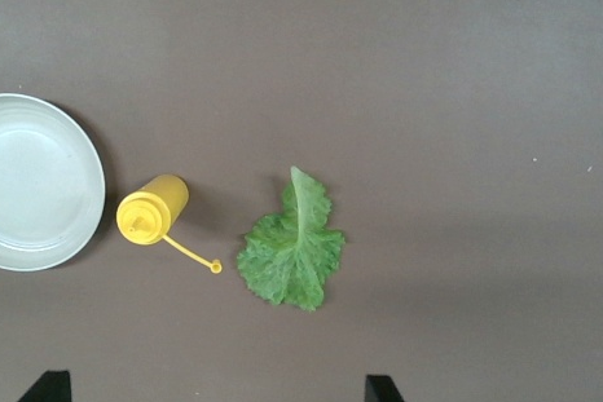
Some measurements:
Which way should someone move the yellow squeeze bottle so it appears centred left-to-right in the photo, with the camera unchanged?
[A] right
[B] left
A
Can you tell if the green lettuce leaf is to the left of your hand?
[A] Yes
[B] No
B
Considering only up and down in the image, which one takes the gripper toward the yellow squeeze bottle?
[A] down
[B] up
B
